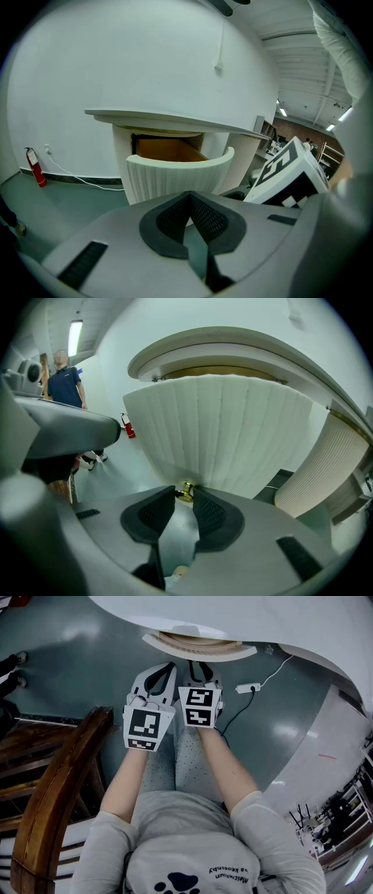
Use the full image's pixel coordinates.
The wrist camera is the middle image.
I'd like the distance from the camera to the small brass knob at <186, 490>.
106 millimeters
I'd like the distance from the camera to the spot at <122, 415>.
1237 millimeters
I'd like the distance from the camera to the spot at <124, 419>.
1260 millimeters
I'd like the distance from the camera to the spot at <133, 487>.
691 millimeters
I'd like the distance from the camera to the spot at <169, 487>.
101 millimeters
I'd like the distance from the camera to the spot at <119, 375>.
949 millimeters
